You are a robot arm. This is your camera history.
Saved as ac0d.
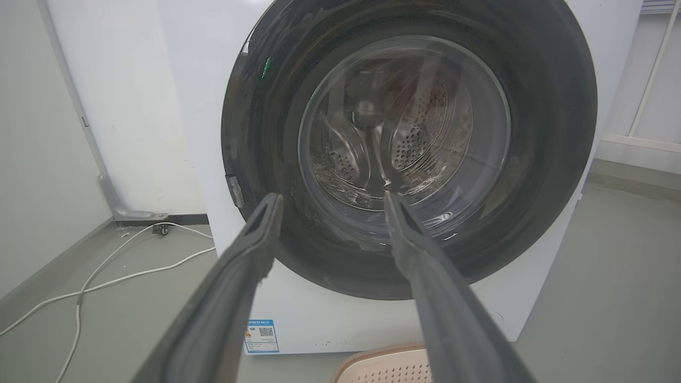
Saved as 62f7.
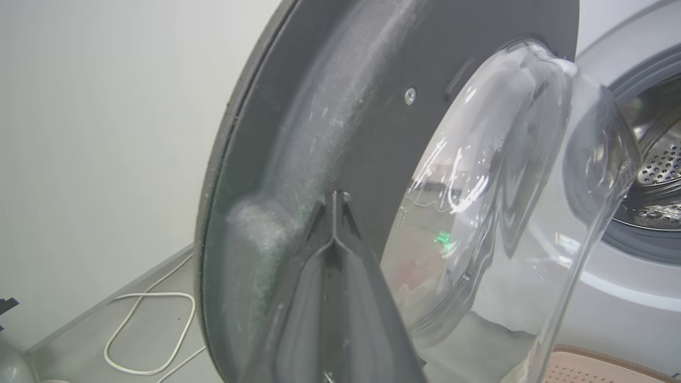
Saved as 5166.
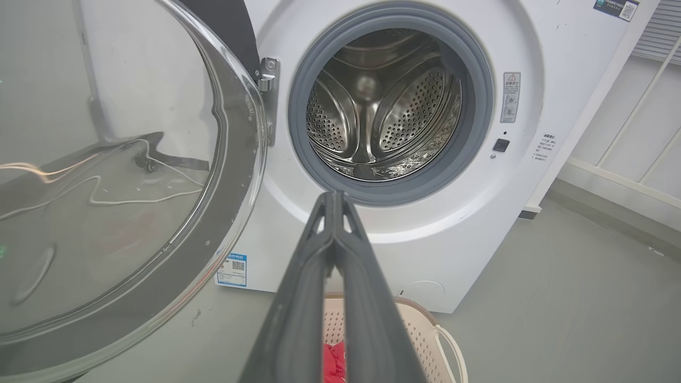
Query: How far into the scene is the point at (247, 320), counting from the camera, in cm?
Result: Approx. 58.9 centimeters.
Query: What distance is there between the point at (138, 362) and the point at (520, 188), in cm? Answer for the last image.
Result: Approx. 79.4 centimeters.
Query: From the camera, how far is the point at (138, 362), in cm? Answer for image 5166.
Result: Approx. 47.9 centimeters.
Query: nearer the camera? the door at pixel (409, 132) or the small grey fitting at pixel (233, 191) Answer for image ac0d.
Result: The small grey fitting.
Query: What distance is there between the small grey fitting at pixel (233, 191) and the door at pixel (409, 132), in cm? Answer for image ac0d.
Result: Approx. 27.9 centimeters.
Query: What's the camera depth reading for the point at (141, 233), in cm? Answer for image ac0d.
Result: Approx. 103.9 centimeters.
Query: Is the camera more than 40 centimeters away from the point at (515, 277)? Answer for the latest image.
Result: Yes.
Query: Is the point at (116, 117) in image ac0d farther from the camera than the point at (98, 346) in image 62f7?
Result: Yes.
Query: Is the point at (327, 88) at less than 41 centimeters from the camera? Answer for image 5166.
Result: No.
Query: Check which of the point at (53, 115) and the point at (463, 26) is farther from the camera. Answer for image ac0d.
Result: The point at (53, 115).
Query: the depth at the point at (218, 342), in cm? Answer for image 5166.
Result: Approx. 53.9 centimeters.
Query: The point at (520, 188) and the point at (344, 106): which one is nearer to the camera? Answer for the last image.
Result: The point at (520, 188).
